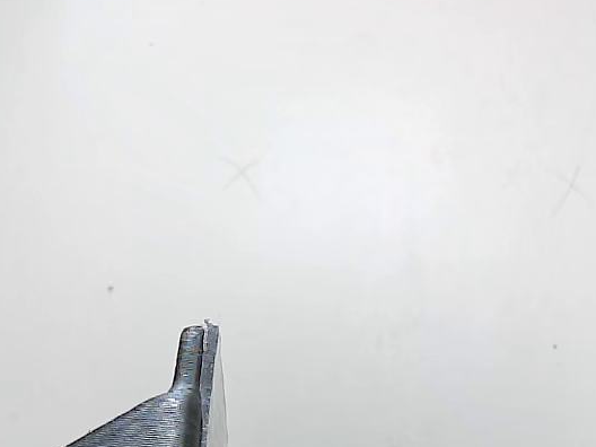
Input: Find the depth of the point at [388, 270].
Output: 32.9 cm
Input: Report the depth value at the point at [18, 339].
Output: 30.4 cm
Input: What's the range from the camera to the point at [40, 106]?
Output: 34.8 cm
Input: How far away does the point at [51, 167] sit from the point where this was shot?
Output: 33.6 cm
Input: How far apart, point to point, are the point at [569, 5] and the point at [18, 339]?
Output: 33.3 cm
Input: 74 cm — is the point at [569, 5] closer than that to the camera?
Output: yes
